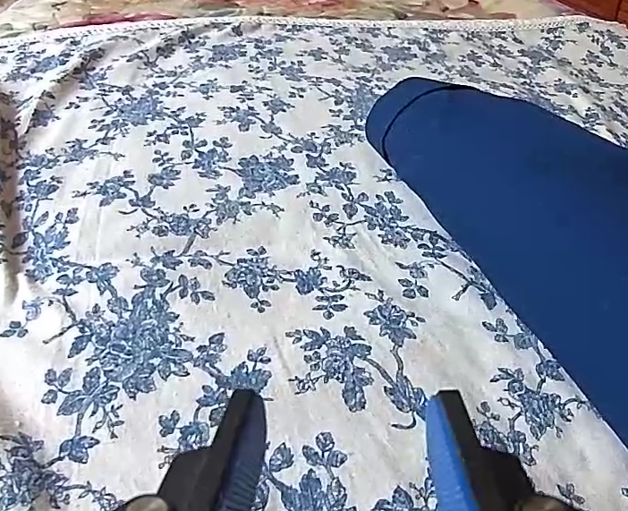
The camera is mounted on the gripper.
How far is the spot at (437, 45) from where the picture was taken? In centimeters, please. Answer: about 74.2 cm
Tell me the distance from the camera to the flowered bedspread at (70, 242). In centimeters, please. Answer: about 32.3 cm
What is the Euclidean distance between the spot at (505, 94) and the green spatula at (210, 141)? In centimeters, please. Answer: I don't see a green spatula.
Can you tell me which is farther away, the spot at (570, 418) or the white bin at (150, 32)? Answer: There isn't a white bin in this view.
